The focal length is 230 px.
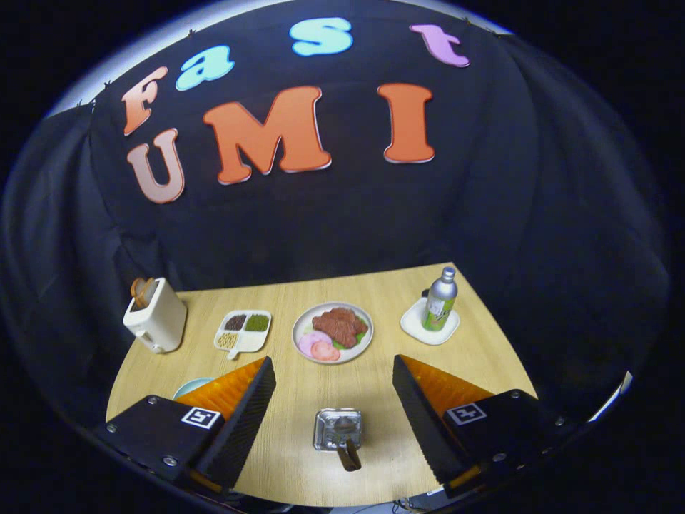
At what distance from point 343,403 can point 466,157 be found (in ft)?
2.73

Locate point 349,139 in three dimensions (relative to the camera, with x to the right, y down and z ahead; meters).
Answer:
(0.022, -0.376, 0.578)

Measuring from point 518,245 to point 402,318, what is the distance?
2.184 feet

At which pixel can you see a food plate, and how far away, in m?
[332, 333], 0.537 m

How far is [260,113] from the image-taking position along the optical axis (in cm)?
51.1

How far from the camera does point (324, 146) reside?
58.9cm

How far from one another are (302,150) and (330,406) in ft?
2.38

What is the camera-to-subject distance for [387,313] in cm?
61.5

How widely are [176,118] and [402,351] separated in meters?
1.02

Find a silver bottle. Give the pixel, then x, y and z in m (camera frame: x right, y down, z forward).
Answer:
[439, 300], at (0.210, 0.104, 0.465)

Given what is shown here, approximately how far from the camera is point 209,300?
719 mm

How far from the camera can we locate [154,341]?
45.1 cm

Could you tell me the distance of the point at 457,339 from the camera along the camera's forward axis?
19.52 inches

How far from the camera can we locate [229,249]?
788 mm

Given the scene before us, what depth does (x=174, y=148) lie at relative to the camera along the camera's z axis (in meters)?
0.54

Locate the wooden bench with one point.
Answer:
[498, 357]

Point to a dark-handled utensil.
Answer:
(347, 450)

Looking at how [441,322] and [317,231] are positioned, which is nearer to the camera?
[441,322]

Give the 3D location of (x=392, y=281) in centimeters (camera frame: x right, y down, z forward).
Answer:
(16.2, 9.1, 74.7)

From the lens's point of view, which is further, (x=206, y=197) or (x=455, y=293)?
(x=206, y=197)

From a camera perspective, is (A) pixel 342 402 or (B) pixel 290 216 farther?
(B) pixel 290 216
